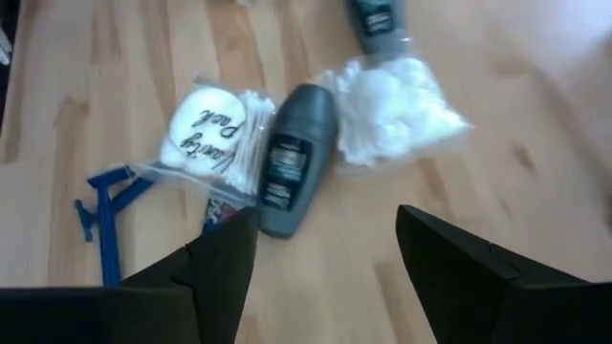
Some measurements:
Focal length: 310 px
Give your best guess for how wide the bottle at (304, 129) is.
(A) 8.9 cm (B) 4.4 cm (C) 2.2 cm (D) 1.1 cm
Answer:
(B) 4.4 cm
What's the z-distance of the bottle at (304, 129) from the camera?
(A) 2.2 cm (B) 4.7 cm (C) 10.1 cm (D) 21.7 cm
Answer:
(D) 21.7 cm
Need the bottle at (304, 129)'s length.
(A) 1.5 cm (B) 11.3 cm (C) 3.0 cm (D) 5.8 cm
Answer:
(B) 11.3 cm
